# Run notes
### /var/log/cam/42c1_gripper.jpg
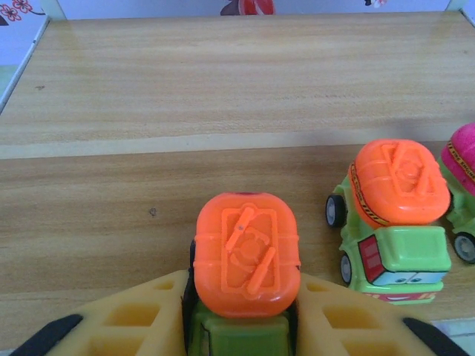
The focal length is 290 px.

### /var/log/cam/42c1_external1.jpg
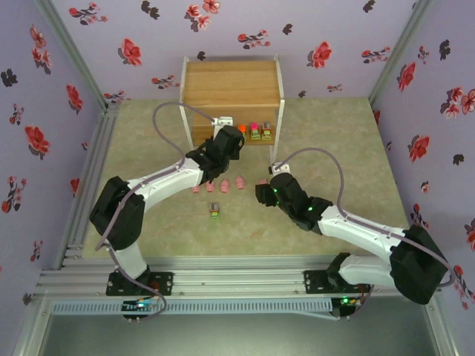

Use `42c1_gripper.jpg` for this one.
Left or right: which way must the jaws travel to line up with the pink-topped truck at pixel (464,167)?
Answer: Going by the photo, right.
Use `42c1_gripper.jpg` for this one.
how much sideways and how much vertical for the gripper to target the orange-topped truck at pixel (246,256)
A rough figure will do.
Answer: Go 1 millimeter right and 21 millimeters up.
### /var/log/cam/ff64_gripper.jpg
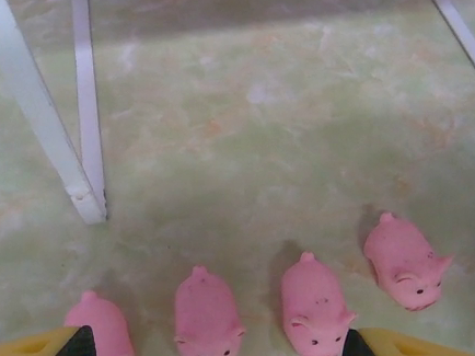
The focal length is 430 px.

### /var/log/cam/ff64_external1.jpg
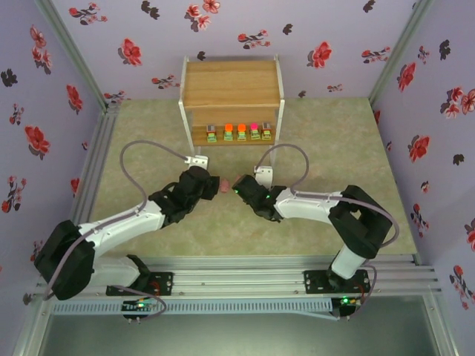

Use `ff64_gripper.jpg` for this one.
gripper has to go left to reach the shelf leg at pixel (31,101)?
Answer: Yes.
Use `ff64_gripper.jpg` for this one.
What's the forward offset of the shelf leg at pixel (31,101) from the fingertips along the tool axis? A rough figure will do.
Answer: Roughly 77 millimeters ahead of the tips.
